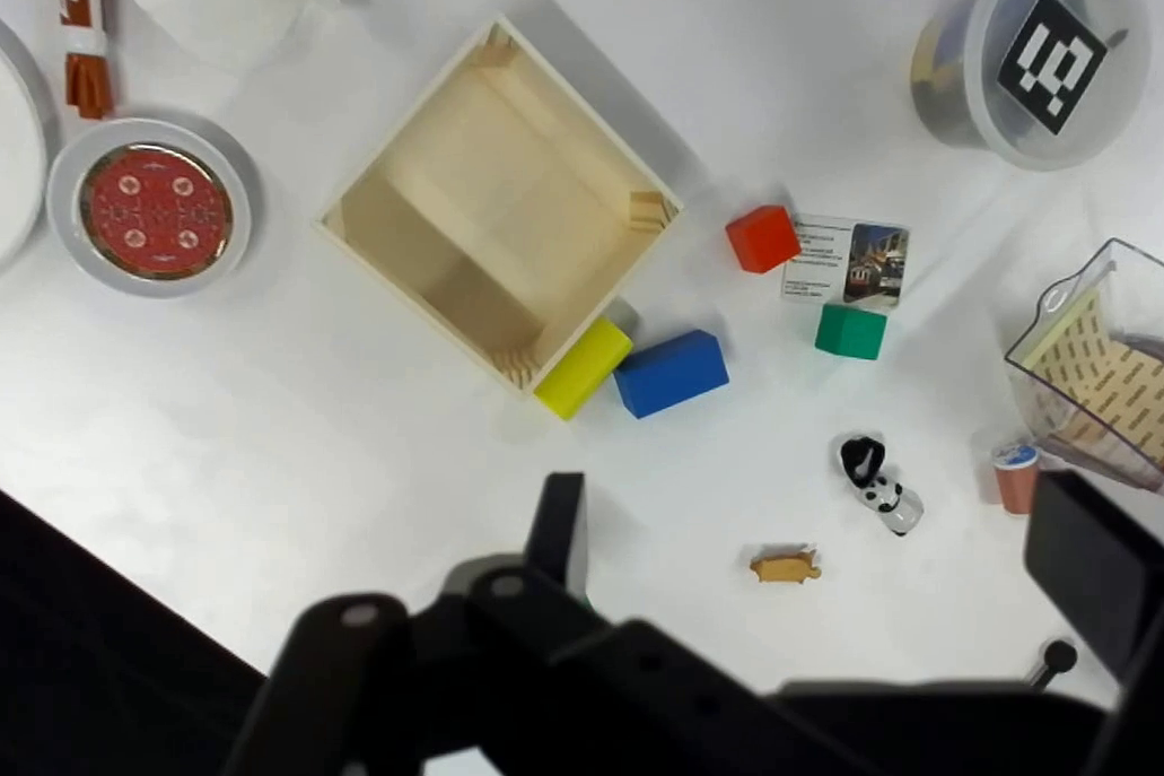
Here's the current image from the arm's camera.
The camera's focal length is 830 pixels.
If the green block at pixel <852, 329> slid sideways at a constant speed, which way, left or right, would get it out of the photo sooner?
right

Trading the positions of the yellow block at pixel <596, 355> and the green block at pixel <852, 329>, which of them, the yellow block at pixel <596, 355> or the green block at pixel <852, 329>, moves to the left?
the green block

